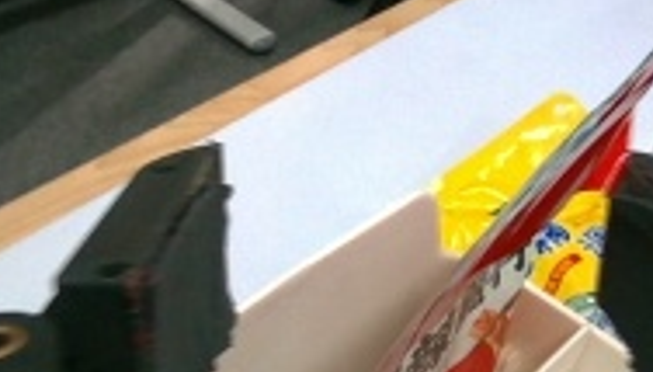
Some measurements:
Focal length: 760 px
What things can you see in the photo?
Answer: There are black gripper fingers, a pale divided box, a yellow packet, a red and white packet, and a white surface with a wooden edge.
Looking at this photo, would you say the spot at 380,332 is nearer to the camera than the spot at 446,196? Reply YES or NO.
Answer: YES.
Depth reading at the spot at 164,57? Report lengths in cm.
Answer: Roughly 171.8 centimeters.
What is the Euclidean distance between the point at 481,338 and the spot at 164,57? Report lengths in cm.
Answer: Roughly 155.0 centimeters.
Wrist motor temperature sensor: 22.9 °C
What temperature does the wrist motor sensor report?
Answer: 22.9 °C
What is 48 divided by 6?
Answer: It is 8.
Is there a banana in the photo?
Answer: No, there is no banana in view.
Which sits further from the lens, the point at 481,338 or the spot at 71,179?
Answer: The spot at 71,179.
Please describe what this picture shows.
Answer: A gripper reaches over a light-coloured box with shiny, colourful packets in it, on a white tabletop above a dark floor.
